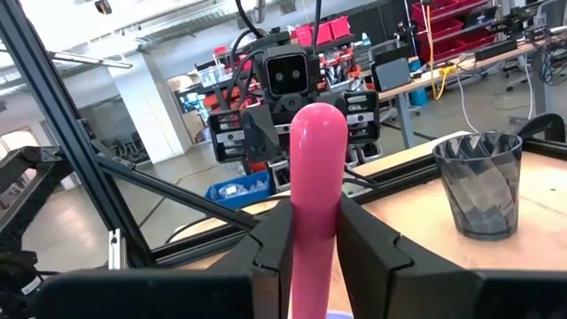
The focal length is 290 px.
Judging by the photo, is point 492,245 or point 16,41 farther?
point 16,41

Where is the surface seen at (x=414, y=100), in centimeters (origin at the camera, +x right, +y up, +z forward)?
(175.1, 82.4, 387.1)

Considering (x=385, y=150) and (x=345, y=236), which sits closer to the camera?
(x=345, y=236)

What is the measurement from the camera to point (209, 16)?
4.532 meters

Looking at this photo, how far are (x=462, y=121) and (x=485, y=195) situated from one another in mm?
3213

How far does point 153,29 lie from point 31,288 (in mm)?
4735

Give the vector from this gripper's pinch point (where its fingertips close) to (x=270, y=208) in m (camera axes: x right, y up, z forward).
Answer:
(-0.039, -0.078, 0.484)

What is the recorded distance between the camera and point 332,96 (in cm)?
29.7

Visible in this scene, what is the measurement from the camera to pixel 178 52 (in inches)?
188.14

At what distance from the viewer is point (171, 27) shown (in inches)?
176.92

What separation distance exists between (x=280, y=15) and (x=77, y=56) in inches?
118.38

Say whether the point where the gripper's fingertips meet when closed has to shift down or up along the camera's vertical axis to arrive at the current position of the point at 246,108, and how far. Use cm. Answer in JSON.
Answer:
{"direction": "up", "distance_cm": 7.3}

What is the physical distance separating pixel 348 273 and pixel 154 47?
214.96 inches

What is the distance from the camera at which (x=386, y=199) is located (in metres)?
0.509

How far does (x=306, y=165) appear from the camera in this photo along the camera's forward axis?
0.326 feet

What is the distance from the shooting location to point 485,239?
34.6cm

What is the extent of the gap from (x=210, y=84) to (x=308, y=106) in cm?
298.1

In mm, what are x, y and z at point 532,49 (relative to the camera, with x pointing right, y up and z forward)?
(1747, 791, 2007)

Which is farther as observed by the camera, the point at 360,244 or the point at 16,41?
the point at 16,41

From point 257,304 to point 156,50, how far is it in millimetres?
5481

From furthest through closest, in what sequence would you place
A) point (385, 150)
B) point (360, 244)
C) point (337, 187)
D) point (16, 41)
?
point (385, 150), point (16, 41), point (337, 187), point (360, 244)

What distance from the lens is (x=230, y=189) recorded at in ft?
7.619

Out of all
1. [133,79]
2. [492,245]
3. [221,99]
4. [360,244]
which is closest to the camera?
[360,244]

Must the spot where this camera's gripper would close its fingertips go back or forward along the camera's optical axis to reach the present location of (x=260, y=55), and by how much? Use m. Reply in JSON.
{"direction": "forward", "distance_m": 0.235}

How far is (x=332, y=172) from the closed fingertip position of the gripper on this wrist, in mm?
19

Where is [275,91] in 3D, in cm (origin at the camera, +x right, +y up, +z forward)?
(-1.1, 7.8, 32.0)

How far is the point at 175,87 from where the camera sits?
16.054ft
